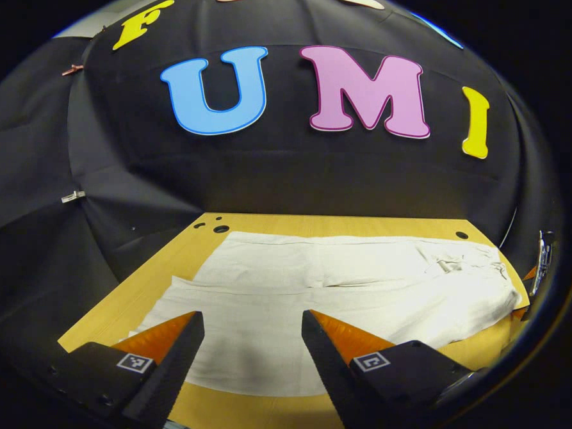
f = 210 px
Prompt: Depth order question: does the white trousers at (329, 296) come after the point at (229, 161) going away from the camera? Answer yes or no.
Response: no

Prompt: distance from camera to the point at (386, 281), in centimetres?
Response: 37.0 cm

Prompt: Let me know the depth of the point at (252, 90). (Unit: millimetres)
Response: 419 mm

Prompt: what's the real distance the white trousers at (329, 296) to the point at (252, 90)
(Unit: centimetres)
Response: 54.6 cm

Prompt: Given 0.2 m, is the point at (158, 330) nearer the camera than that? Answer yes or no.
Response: yes

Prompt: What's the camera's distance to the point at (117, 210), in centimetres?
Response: 58.2 cm

